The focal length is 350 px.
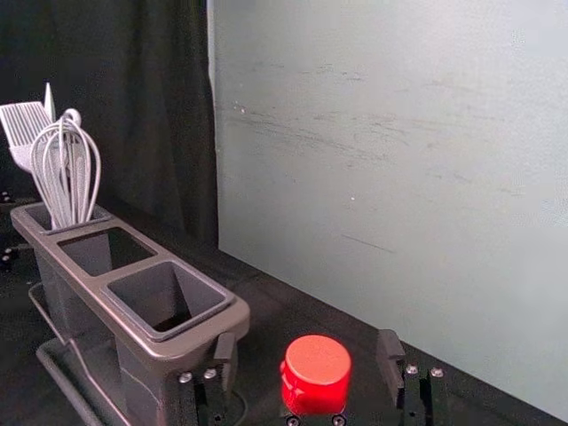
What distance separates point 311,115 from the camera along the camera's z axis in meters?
0.754

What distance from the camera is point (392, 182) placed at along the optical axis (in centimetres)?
68.5

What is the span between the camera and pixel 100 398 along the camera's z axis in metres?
0.301

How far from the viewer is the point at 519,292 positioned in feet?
1.977

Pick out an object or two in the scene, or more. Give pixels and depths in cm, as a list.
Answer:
- cap (317, 374): 14.7 cm

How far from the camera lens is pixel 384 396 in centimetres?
34.5

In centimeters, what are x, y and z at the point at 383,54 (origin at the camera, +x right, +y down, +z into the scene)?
(18.1, -28.7, 62.6)

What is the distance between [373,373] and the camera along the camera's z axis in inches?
14.57

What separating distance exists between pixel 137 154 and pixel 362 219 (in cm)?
58.1

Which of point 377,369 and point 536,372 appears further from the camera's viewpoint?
point 536,372

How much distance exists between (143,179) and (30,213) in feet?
2.116

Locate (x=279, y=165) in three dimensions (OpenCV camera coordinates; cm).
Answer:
(-1.0, -11.7, 84.6)

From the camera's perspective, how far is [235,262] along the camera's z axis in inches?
21.87

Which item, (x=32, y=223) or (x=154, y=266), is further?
(x=32, y=223)

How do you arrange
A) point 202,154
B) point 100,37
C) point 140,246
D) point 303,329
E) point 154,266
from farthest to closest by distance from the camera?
1. point 202,154
2. point 100,37
3. point 303,329
4. point 140,246
5. point 154,266

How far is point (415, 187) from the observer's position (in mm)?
659

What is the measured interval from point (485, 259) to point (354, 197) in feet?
0.889

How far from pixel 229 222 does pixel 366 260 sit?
1.397 feet
